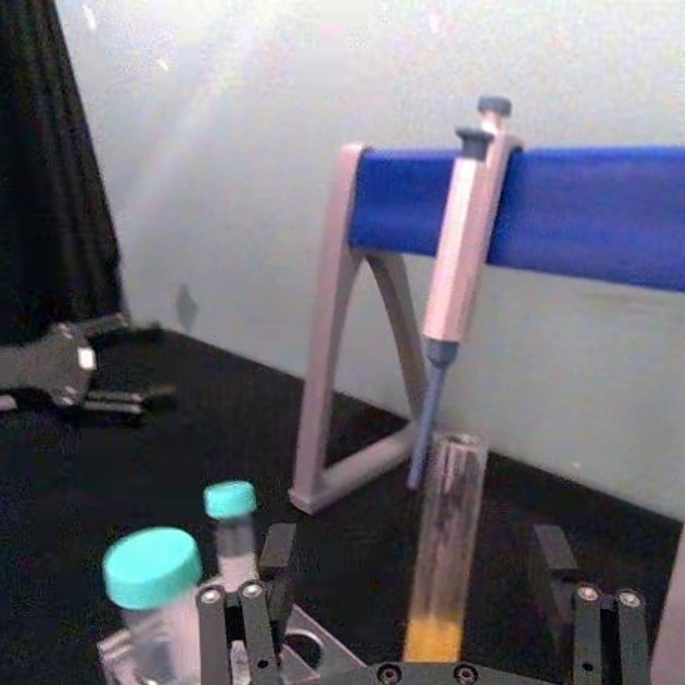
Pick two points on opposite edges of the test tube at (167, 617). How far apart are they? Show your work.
True size ≈ 6.3 cm
Edges: (139, 532), (189, 681)
Size in pixels = √((189 - 139)² + (681 - 532)²) = 157 px
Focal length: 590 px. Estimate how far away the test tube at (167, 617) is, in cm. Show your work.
Distance = focal length × true size / size in pixels = 590 × 6.3 / 157 = 23.7 cm
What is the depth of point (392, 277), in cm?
46.4
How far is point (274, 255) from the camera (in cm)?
69.3
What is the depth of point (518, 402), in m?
0.512
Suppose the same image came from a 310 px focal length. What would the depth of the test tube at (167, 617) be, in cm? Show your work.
Distance = focal length × true size / size in pixels = 310 × 6.3 / 157 = 12.4 cm
